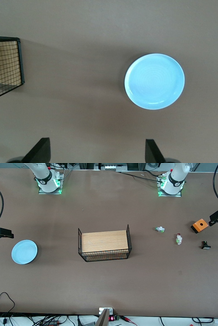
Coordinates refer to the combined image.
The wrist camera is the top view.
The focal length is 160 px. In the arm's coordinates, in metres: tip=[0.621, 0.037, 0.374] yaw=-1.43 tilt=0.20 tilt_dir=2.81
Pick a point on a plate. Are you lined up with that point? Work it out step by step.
Plate: at (154, 80)
Where the gripper would land: (116, 68)
Offset right in the picture ≈ 0.126 m
Offset up in the picture ≈ -0.039 m
Picture right, in the arm's axes = (cos(yaw), sin(yaw)) = (cos(-1.43), sin(-1.43)) = (0.140, -0.990)
Picture up, in the arm's axes = (-sin(yaw), cos(yaw)) = (0.990, 0.140)
Move = offset right × picture right + offset up × picture up = 0.126 × (0.140, -0.990) + (-0.039) × (0.990, 0.140) = (-0.021, -0.130) m
New position = tip + move = (0.621, 0.037) + (-0.021, -0.130) = (0.600, -0.093) m
Length of the move = √((-0.021)² + (-0.130)²) = 0.132 m
Lined up (within 0.02 m)? 0.132 ≥ 0.02, so no
